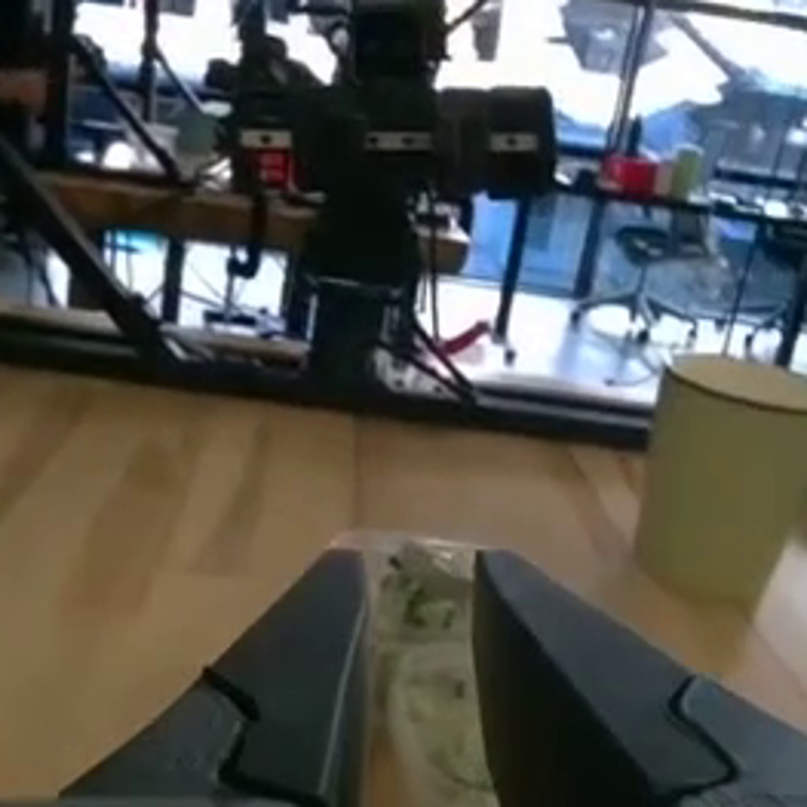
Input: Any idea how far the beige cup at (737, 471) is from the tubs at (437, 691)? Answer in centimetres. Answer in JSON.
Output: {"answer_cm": 26.3}
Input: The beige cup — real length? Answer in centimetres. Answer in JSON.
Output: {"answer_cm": 13.3}
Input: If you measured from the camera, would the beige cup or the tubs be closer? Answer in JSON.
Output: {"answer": "tubs"}
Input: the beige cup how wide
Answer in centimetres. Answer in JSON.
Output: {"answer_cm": 8.5}
